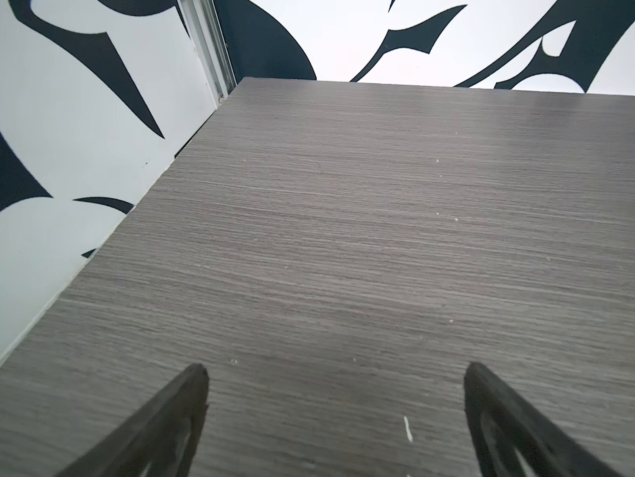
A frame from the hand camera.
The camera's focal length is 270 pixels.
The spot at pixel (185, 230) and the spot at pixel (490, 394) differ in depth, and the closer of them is the spot at pixel (490, 394).
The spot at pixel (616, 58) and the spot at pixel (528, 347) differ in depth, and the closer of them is the spot at pixel (528, 347).
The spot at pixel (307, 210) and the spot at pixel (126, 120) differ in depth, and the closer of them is the spot at pixel (307, 210).
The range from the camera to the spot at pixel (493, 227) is 8in.
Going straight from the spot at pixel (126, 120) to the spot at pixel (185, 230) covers 6in.
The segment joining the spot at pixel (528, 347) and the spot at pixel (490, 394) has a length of 4in.
